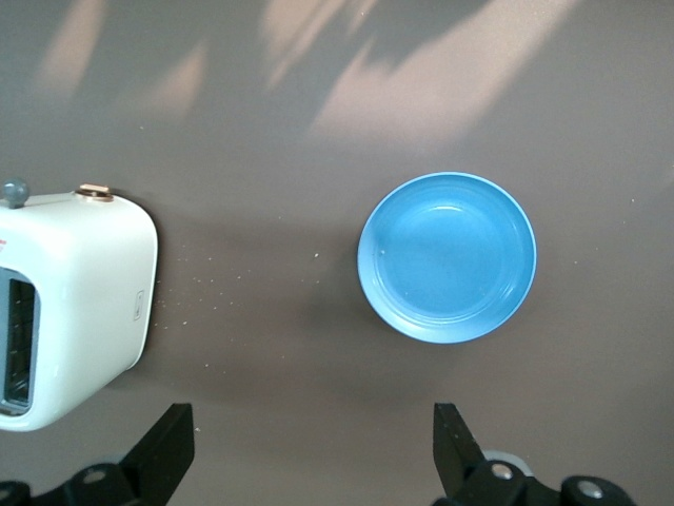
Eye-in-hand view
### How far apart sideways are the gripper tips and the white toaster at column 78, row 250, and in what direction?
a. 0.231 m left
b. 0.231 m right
a. 0.231 m left

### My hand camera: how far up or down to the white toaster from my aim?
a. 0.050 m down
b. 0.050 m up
b. 0.050 m up

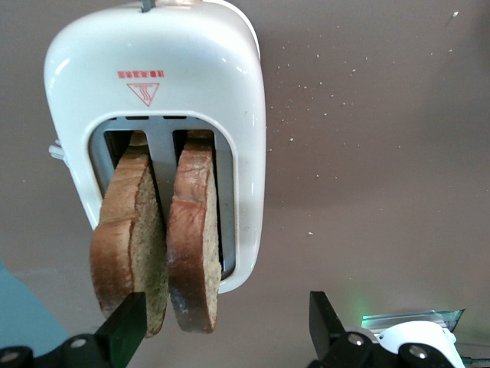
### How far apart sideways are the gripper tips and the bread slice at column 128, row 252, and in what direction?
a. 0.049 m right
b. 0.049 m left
b. 0.049 m left

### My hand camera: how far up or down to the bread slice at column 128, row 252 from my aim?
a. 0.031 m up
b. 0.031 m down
a. 0.031 m up

